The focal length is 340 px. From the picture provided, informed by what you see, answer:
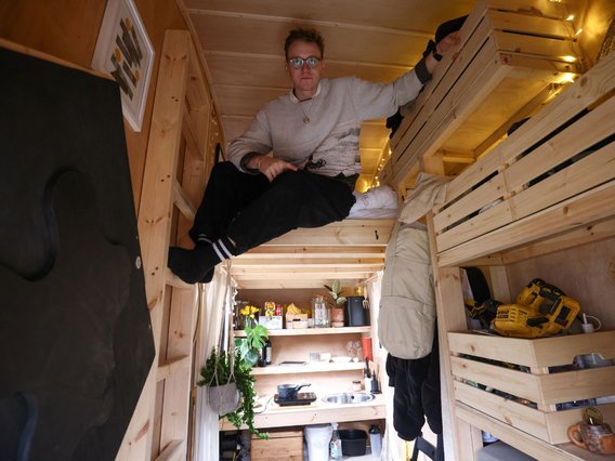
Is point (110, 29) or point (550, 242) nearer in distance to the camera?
point (110, 29)

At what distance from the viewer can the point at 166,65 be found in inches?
58.8

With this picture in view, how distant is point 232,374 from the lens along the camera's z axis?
2.28 meters

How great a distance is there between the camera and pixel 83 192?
716 millimetres

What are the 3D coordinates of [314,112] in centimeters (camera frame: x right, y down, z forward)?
(4, -66, 187)

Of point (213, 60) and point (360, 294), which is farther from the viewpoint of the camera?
point (360, 294)

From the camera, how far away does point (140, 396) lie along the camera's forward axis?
101cm

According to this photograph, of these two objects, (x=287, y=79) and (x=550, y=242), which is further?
(x=287, y=79)

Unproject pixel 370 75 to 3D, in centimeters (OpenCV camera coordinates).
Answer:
(45, -109, 236)

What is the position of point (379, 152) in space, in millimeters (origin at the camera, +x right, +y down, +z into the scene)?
(695, -753, 3204)

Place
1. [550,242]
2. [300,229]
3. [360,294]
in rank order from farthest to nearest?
[360,294] > [300,229] > [550,242]

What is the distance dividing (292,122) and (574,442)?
5.79ft

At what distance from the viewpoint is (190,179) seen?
2010mm

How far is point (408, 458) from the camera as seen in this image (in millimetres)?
3186

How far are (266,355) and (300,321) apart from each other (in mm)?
567

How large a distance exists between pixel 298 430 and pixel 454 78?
3.85 m

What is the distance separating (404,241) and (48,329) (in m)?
1.56

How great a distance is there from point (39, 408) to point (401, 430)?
6.31ft

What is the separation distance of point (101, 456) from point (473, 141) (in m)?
1.99

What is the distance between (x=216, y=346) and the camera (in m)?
2.55

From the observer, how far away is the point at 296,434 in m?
3.62

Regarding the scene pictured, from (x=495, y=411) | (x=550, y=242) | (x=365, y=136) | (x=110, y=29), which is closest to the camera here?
(x=110, y=29)

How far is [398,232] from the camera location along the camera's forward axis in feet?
6.15
